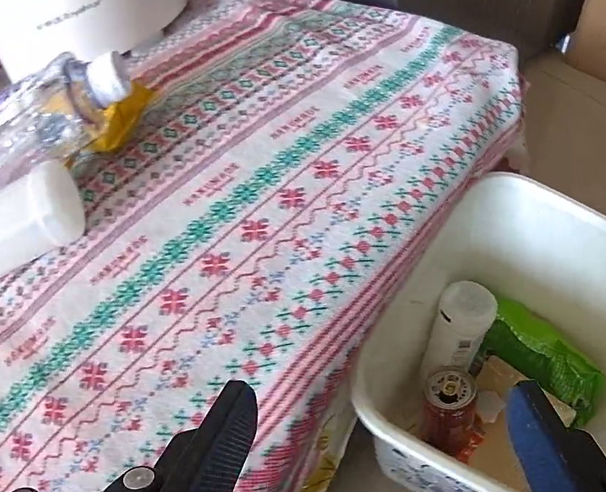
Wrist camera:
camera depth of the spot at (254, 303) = 21.7 centimeters
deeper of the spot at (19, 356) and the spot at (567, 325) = the spot at (567, 325)
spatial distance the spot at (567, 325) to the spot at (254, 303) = 31.4 centimeters
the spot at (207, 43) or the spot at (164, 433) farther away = the spot at (207, 43)
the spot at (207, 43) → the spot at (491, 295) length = 34.8 centimeters
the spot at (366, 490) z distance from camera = 43.3 centimeters
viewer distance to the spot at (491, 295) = 37.0 centimeters
